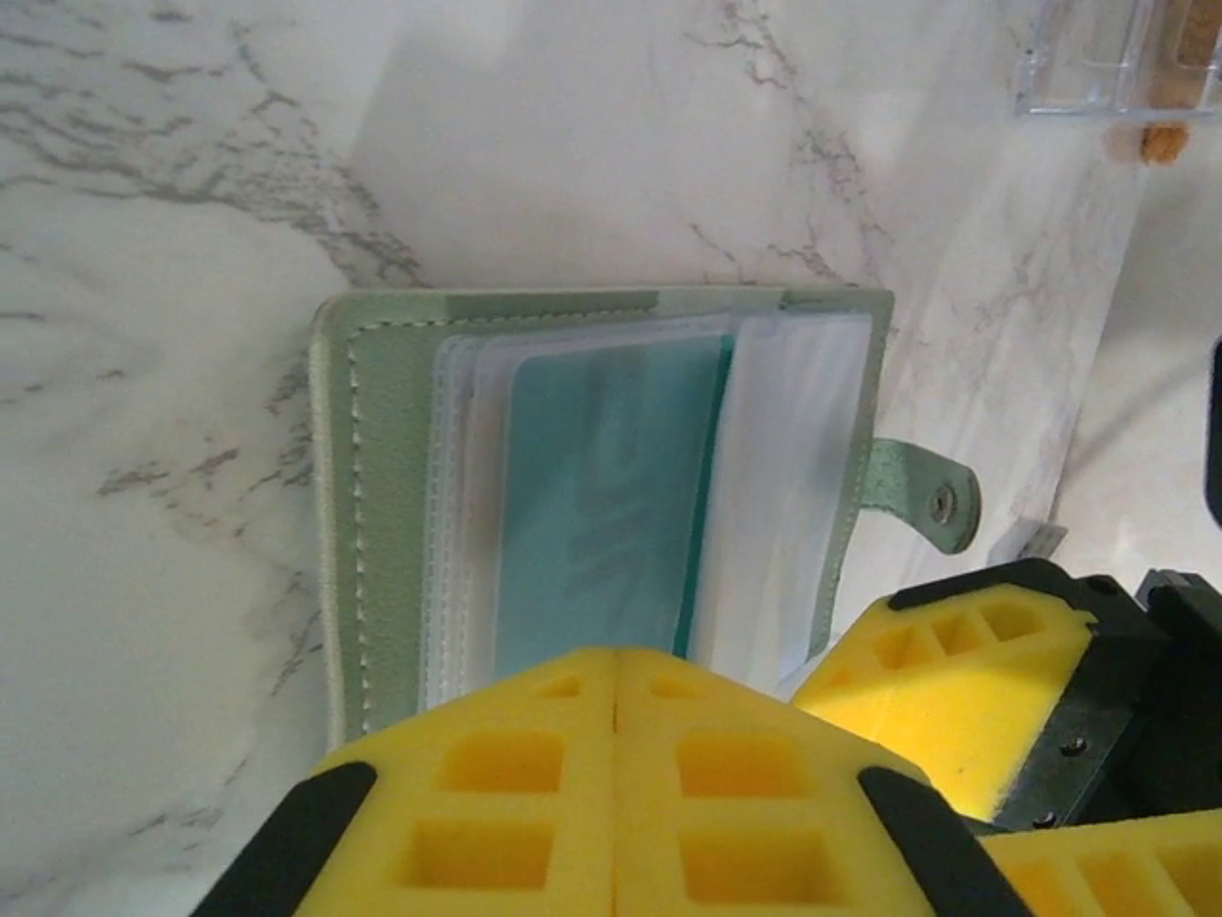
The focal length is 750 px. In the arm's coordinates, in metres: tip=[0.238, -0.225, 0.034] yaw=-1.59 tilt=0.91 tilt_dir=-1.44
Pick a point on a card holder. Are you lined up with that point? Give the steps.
Card holder: at (373, 497)
Spot straight below the gripper: (503, 626)
Offset right in the image ≈ -0.017 m
Offset up in the image ≈ 0.027 m
Image right, in the arm's axes = (cos(yaw), sin(yaw)) = (cos(-1.59), sin(-1.59)) = (-0.019, -1.000)
Image up, in the arm's axes = (-sin(yaw), cos(yaw)) = (1.000, -0.019)
Move = offset right × image right + offset up × image up = -0.017 × (-0.019, -1.000) + 0.027 × (1.000, -0.019) = (0.027, 0.016) m
Goal = tip + move = (0.238, -0.225) + (0.027, 0.016) = (0.265, -0.209) m
Length of the move = √(0.027² + 0.016²) = 0.031 m
Lined up (within 0.02 m)? 0.031 ≥ 0.02, so no
